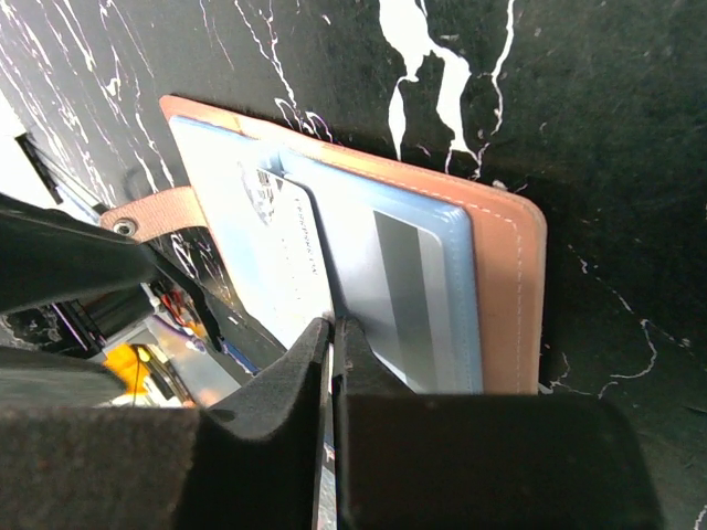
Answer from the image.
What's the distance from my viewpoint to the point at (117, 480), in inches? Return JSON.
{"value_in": 1.2}
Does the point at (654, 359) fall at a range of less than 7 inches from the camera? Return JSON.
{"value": true}
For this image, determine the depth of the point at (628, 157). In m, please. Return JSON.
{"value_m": 0.070}
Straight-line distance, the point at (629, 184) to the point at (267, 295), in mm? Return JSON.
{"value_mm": 143}
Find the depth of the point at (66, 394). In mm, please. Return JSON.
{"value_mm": 126}
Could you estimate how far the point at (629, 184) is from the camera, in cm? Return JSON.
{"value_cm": 7.2}
